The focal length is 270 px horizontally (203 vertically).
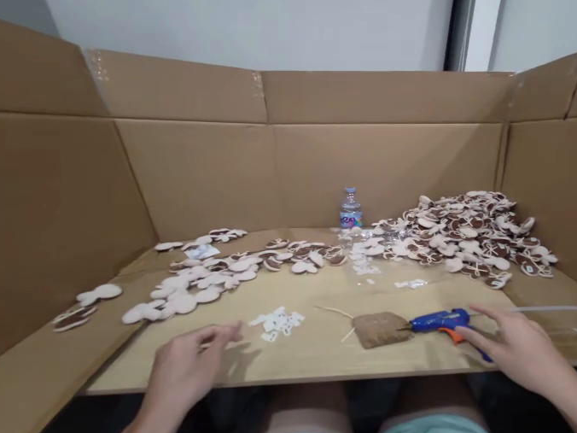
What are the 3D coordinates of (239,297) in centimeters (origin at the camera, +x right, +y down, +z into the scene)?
(-8.9, 21.3, 59.1)

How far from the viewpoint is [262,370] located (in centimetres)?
40.6

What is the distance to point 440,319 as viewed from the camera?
38.8 centimetres

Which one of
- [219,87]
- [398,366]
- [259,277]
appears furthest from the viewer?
[219,87]

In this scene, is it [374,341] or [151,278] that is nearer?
[374,341]

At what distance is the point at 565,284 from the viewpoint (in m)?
0.436

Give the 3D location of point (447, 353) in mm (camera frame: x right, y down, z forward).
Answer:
(229, 268, 355)

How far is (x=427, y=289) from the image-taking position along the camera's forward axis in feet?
1.665

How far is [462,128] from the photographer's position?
0.699 meters

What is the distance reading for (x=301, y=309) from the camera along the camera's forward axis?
0.516 meters

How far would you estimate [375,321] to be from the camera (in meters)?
0.442

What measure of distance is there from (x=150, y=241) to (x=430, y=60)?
114.3cm

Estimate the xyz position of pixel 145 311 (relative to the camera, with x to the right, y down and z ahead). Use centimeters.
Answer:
(-22.8, 21.5, 55.0)

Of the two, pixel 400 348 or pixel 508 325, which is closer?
pixel 508 325

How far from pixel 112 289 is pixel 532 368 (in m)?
0.715

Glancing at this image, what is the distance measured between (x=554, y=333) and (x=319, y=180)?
73.9 cm

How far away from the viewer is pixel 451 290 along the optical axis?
0.491 meters

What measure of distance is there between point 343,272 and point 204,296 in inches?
11.17

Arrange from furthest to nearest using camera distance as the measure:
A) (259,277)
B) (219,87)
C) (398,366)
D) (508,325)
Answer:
(219,87), (259,277), (398,366), (508,325)

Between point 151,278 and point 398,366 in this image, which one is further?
point 151,278

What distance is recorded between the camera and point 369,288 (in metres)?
0.545

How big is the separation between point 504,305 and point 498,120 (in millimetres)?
699

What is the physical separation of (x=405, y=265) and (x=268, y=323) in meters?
0.338
